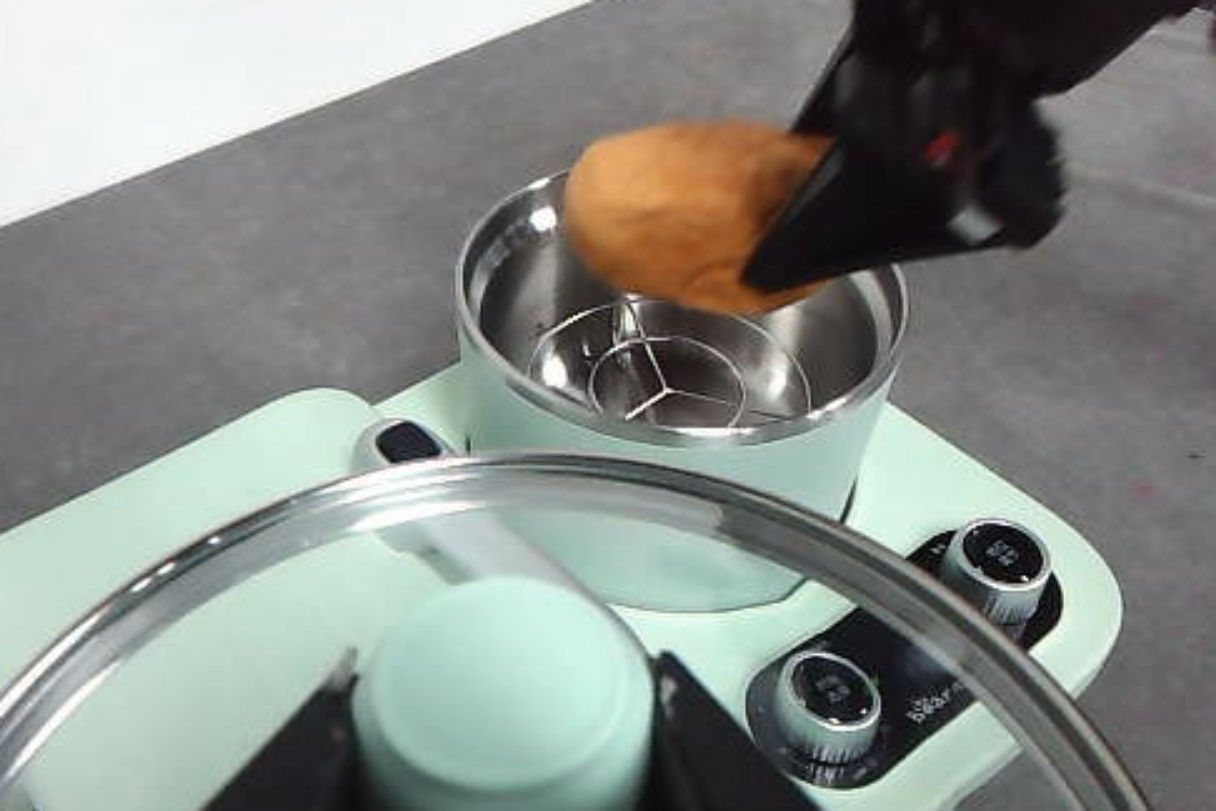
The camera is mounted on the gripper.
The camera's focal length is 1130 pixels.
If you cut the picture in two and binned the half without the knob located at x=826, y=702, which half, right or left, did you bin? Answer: left
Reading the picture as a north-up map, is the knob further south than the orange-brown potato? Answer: yes
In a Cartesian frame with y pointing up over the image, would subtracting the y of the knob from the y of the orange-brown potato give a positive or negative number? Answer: positive
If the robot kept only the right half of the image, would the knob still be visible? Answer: yes
